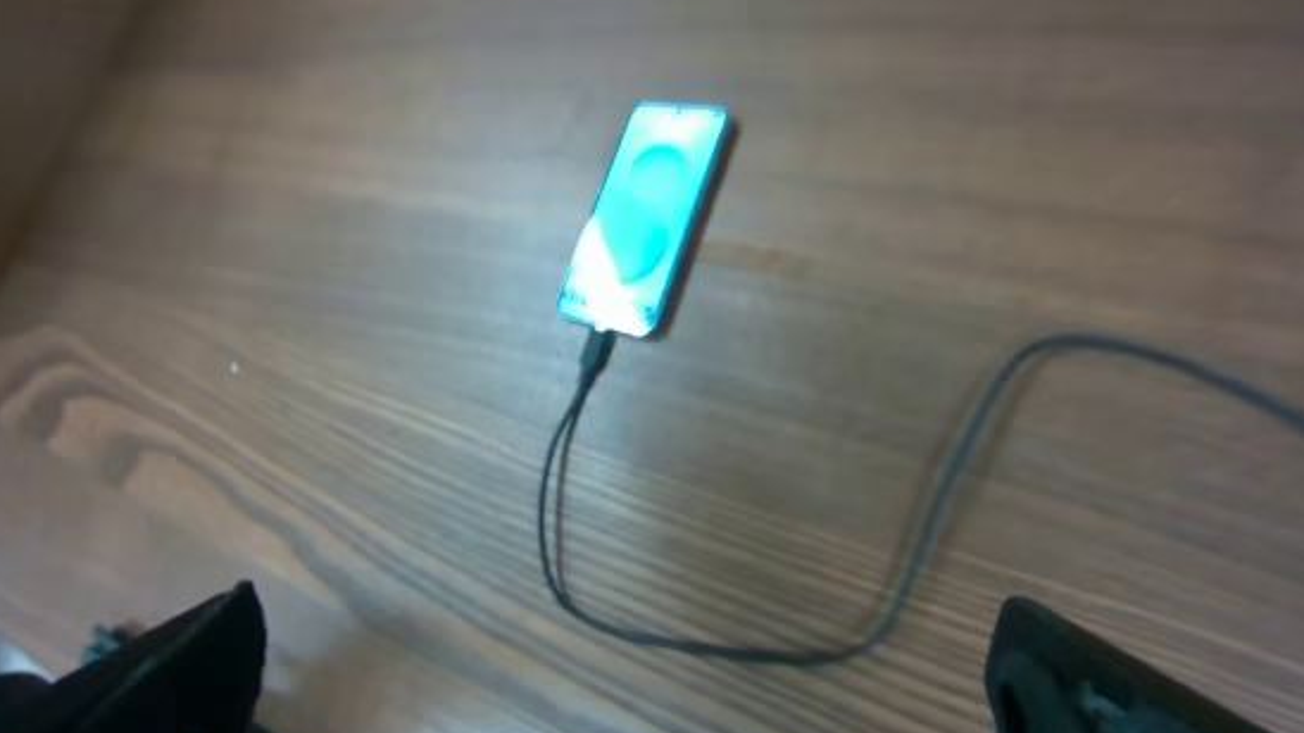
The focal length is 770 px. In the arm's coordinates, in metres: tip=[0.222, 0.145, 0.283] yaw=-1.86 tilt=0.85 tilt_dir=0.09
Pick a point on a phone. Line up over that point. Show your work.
Phone: at (657, 186)
Where the gripper would land: (877, 630)
Gap right in the picture: about -0.104 m
Gap up in the picture: about 0.251 m
Picture right, in the arm's axes = (cos(yaw), sin(yaw)) = (cos(-1.86), sin(-1.86)) = (-0.285, -0.958)
Picture up, in the arm's axes = (-sin(yaw), cos(yaw)) = (0.958, -0.285)
Move = gap right * picture right + gap up * picture up = -0.104 * (-0.285, -0.958) + 0.251 * (0.958, -0.285) = (0.270, 0.028) m
Target = tip + move = (0.222, 0.145) + (0.270, 0.028) = (0.492, 0.173) m
Length of the move = sqrt(0.270^2 + 0.028^2) = 0.271 m
Lined up before the move (within 0.02 m)? 0.271 >= 0.02, so no
